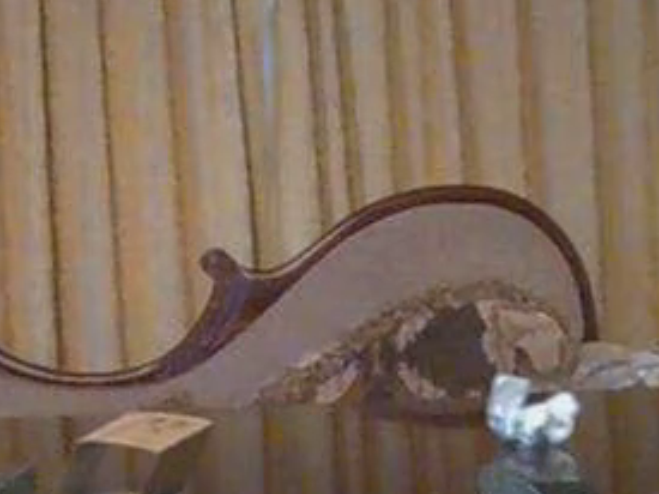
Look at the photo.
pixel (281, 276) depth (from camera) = 210 cm.
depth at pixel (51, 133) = 258 cm.
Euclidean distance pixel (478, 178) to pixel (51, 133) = 120 cm.
